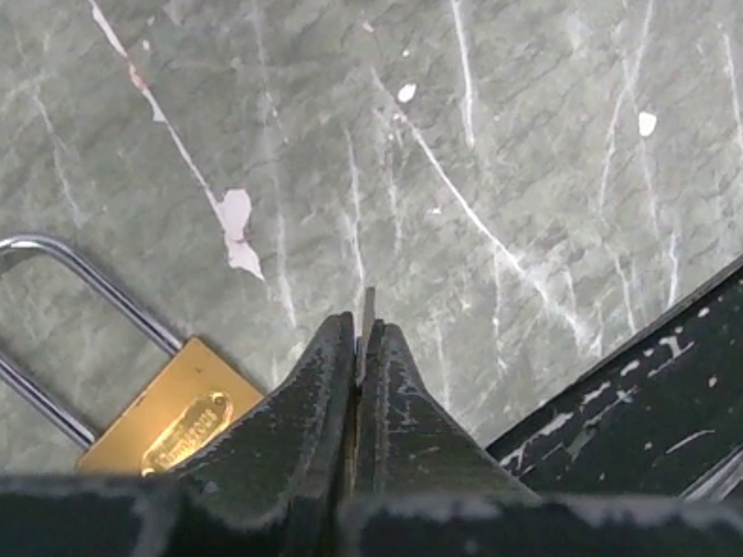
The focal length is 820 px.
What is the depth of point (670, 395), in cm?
34.3
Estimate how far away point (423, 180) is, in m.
0.314
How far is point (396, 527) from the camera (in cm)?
3.3
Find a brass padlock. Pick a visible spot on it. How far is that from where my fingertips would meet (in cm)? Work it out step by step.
Where the fingertips would meet: at (368, 337), depth ≈ 14.9 cm
Brass padlock: at (189, 405), depth ≈ 27.1 cm
Forward = object depth - fingertip depth = 27.1 - 14.9 = 12.2 cm
Right of the fingertips ≈ -6.5 cm
Down from the fingertips ≈ 3.7 cm
Distance = √(forward² + right² + down²) = √(12.2² + (-6.5)² + 3.7²) = 14.3 cm
